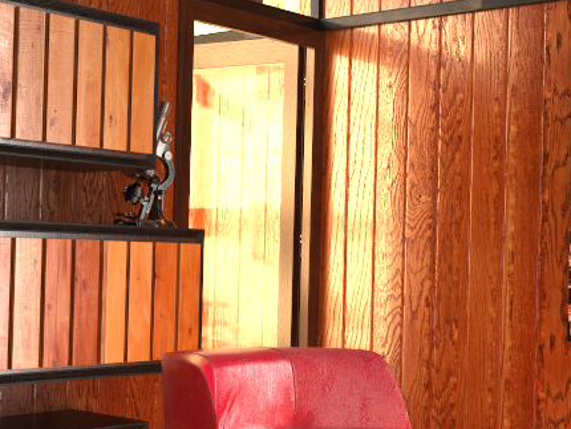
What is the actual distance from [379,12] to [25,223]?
173cm

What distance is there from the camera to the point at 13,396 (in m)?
3.10

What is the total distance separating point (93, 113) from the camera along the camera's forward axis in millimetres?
2901

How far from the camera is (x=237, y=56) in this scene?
431 centimetres

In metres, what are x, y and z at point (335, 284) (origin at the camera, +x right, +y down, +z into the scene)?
(0.17, 0.24, 4.12)

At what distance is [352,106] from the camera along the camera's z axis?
411 centimetres

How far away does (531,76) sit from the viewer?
12.2 ft

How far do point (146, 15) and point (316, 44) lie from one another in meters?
0.84

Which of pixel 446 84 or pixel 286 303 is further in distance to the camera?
pixel 286 303

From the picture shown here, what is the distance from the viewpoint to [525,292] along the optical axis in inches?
145

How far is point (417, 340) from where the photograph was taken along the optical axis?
391 cm

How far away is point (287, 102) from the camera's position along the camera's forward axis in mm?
4196

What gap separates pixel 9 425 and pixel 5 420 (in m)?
0.09

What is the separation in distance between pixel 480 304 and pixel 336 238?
0.59 meters

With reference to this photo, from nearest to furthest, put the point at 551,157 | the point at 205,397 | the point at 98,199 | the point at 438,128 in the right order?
the point at 205,397 < the point at 98,199 < the point at 551,157 < the point at 438,128

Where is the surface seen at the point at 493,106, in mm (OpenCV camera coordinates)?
(648, -337, 3780)

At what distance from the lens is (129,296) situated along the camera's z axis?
300 cm

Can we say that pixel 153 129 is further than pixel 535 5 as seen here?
No

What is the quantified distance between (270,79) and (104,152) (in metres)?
1.38

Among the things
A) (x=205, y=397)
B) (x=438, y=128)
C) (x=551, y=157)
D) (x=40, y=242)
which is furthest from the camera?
(x=438, y=128)

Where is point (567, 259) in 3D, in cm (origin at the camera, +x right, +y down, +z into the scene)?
(84, 14, 360)

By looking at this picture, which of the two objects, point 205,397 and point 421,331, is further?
point 421,331

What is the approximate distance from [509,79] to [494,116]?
12 centimetres
